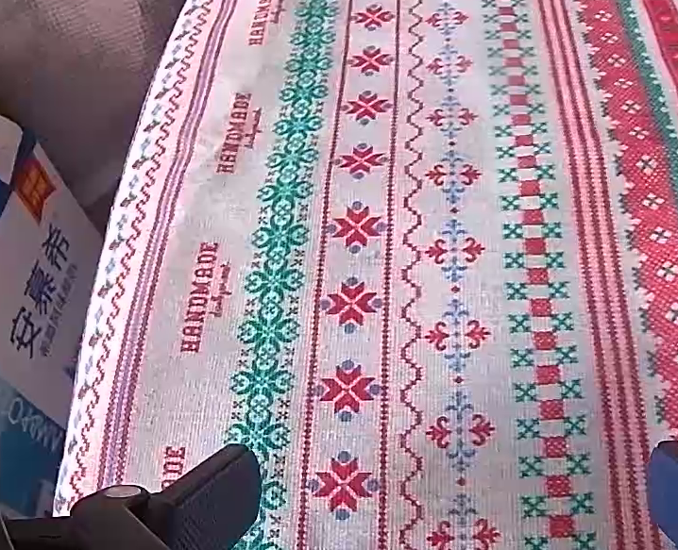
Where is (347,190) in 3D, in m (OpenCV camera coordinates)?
(0.003, -0.029, 0.238)

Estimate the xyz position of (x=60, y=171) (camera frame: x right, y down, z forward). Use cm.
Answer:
(-21.4, -7.8, 50.4)

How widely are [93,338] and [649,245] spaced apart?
186 millimetres

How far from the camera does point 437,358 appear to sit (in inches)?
7.90

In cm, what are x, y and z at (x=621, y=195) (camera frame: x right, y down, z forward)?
(9.4, -2.7, 22.1)

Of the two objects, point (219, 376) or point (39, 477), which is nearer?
point (219, 376)

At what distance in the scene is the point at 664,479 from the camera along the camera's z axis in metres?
0.12

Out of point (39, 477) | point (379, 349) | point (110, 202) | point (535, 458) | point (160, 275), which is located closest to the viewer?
point (535, 458)

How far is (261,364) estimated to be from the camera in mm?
209

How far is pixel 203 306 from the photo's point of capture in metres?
0.22

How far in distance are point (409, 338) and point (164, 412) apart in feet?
0.25

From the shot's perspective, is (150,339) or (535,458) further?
(150,339)

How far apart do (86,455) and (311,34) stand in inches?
7.58

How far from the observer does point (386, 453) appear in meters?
0.19

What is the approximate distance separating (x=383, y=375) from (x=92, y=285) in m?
0.37

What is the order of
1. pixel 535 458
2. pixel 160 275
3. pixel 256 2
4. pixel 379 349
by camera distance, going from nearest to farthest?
pixel 535 458, pixel 379 349, pixel 160 275, pixel 256 2

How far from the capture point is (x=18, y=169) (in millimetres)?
420

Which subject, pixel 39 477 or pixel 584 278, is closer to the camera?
pixel 584 278

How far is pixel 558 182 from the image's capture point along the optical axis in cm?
22.6

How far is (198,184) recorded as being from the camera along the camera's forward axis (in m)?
0.25

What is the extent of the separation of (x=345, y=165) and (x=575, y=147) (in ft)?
0.27

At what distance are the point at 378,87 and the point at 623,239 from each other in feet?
0.37

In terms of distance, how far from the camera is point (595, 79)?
0.828 ft
